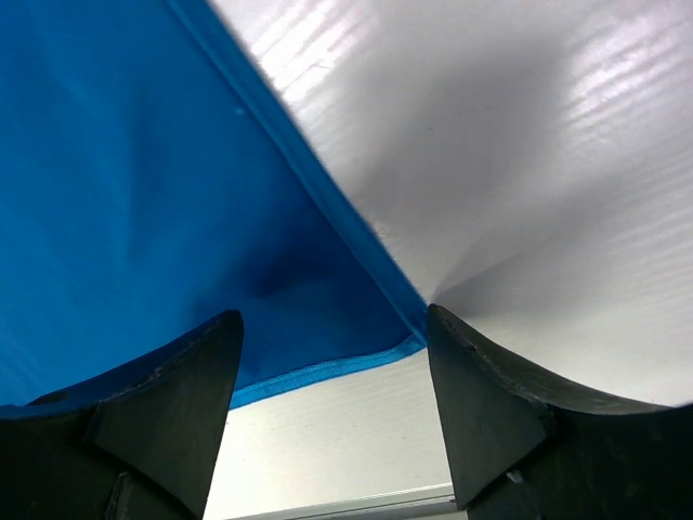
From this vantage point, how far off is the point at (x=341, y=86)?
I'd estimate 118 mm.
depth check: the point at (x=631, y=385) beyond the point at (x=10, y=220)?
Nope
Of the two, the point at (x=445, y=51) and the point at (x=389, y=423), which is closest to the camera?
It looks like the point at (x=445, y=51) is nearer.
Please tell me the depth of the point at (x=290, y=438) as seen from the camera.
Somewhere near 218 mm.
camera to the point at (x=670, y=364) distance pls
About 142 mm.
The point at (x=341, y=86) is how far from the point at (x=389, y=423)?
roughly 144 mm
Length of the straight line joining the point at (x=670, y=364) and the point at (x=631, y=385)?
About 15 mm apart.
